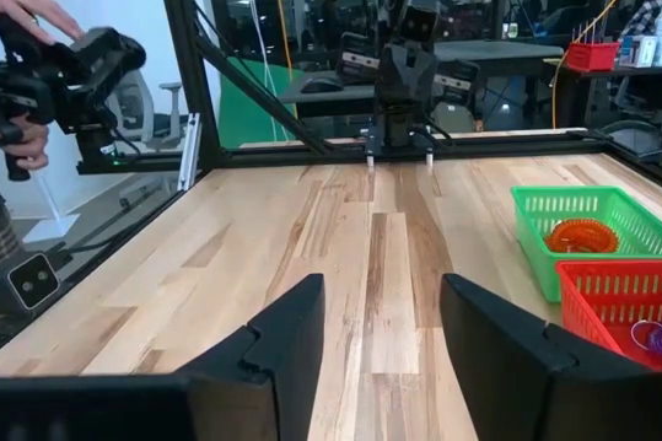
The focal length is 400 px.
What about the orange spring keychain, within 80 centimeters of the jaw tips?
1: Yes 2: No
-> 1
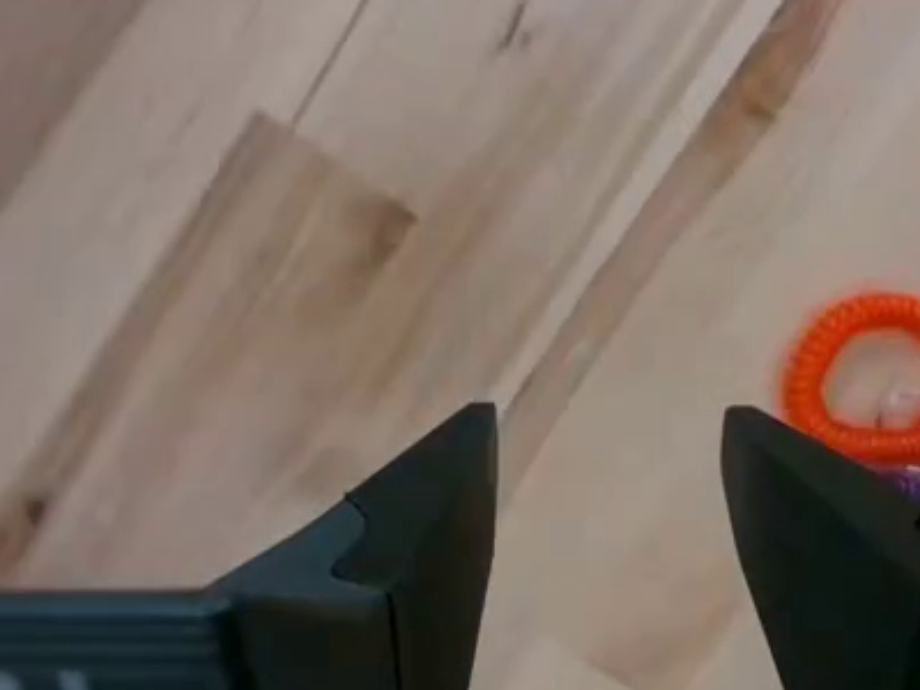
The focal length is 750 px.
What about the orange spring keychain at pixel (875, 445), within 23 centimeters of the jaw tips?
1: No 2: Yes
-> 2
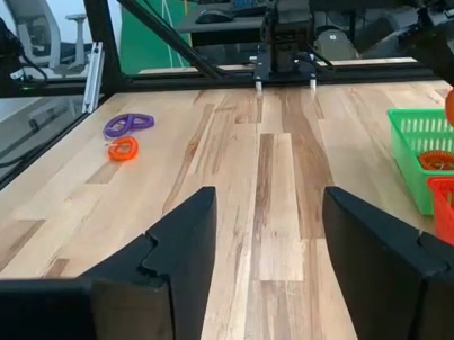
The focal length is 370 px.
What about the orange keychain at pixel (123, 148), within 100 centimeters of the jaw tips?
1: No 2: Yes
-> 2
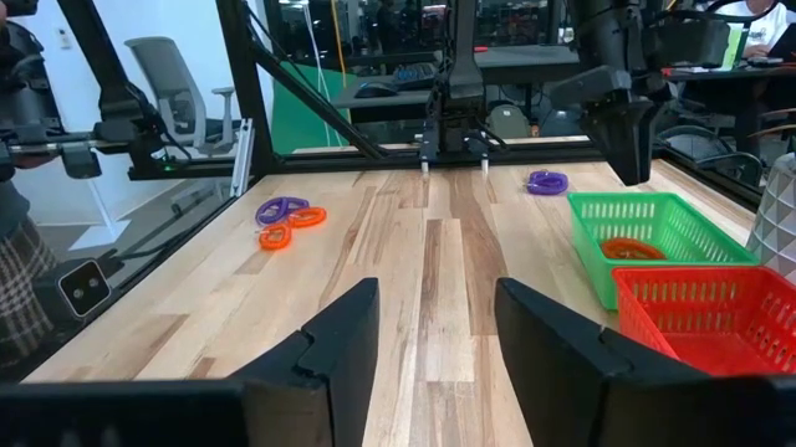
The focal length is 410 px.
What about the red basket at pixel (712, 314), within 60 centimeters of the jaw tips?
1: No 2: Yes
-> 2
